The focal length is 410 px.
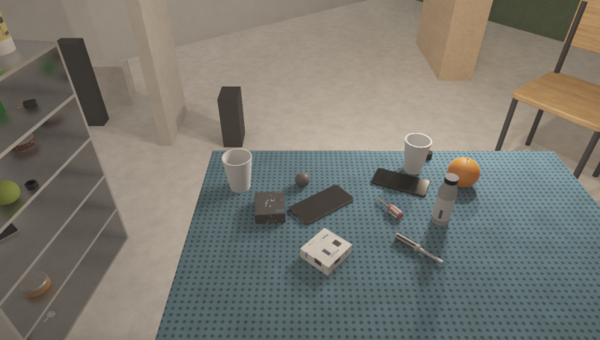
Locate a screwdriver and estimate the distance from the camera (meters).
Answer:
[393, 210], 1.006 meters

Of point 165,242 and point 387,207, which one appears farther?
point 165,242

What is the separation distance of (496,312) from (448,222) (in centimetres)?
24.2

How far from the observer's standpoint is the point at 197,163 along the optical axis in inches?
91.34

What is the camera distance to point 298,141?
2494 millimetres

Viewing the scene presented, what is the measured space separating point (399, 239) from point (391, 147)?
1.559 meters

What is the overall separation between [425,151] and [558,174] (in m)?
0.396

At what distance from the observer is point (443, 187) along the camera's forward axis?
0.939m

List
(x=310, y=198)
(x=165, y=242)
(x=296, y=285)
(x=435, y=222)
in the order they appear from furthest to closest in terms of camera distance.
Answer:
(x=165, y=242) → (x=310, y=198) → (x=435, y=222) → (x=296, y=285)

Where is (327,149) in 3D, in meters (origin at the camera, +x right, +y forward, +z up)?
(0.160, 2.428, 0.123)

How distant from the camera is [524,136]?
2.532 m

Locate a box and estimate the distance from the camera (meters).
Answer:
(325, 251), 0.894 meters

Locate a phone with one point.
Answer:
[400,182]

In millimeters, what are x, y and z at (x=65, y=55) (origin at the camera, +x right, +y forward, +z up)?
(-1336, 2351, 651)

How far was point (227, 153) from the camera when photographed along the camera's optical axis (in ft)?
3.509

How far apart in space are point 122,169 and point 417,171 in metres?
1.726

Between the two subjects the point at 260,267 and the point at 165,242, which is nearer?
the point at 260,267

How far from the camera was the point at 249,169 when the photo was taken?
105.7 cm

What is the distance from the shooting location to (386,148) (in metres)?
2.433

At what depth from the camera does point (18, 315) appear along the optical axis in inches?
52.91
